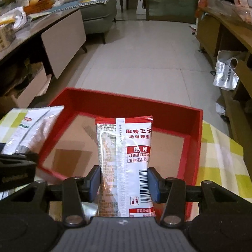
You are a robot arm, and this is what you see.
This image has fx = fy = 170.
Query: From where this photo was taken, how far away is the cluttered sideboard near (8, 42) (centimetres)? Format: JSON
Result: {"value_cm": 48.9}
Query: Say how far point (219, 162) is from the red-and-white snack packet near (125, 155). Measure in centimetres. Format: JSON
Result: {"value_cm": 21.7}
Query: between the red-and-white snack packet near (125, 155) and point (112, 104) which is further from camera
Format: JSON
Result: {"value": "point (112, 104)"}
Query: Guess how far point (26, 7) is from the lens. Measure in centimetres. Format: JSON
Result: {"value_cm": 103.5}
